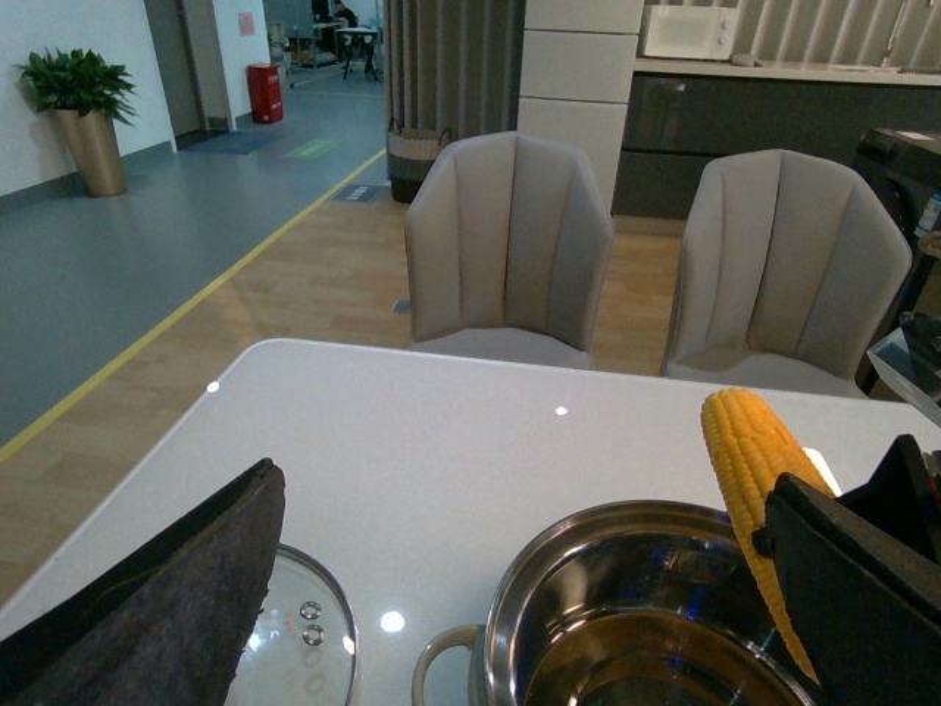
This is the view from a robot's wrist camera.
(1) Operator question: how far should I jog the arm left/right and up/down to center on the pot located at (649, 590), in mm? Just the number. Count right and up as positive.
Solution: [115, -266]
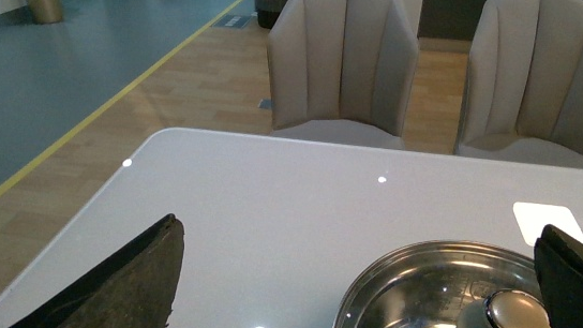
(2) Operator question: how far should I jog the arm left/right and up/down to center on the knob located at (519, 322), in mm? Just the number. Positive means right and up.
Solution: [116, -158]
